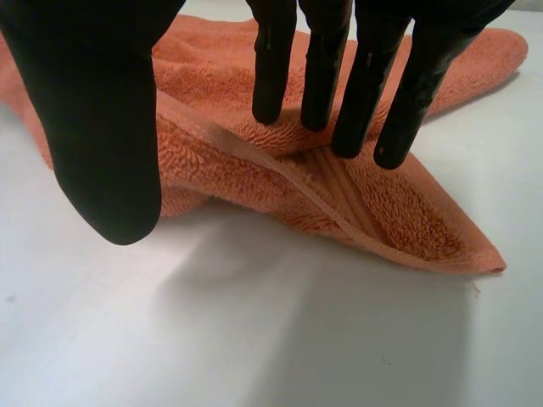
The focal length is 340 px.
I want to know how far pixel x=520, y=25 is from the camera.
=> about 47.6 cm
